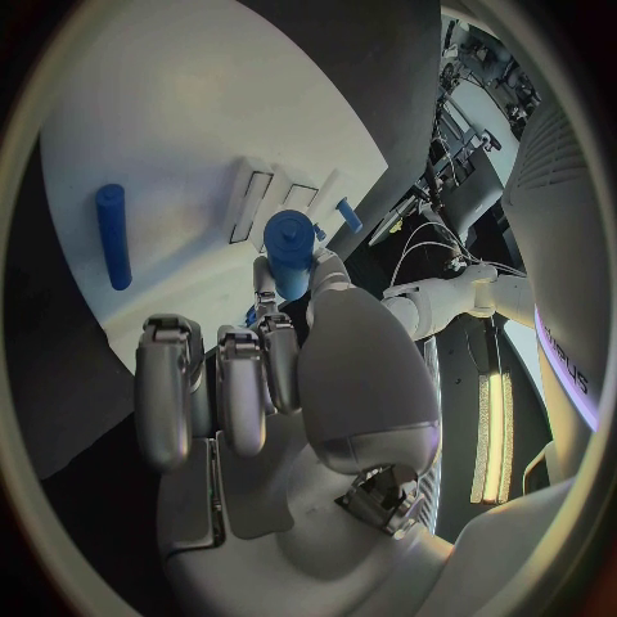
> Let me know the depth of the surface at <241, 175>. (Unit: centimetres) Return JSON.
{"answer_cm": 9.7}
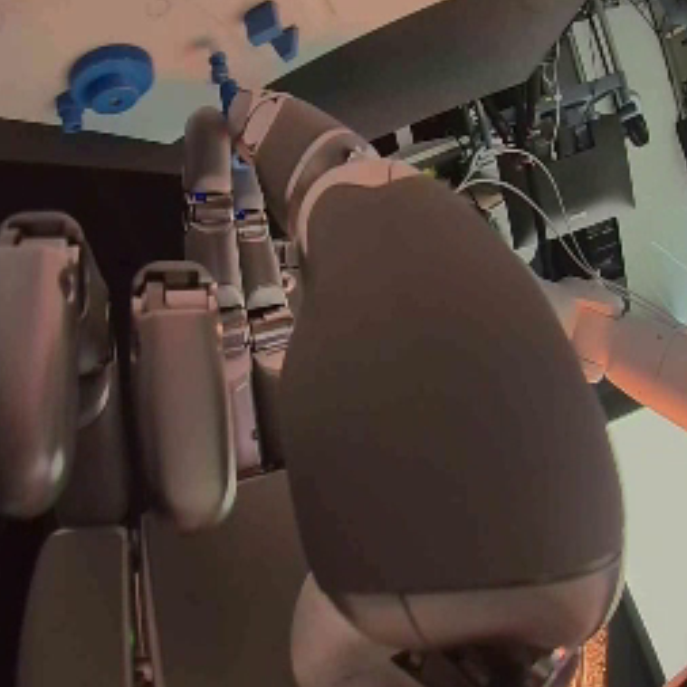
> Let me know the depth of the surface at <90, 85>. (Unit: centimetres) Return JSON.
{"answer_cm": 18.2}
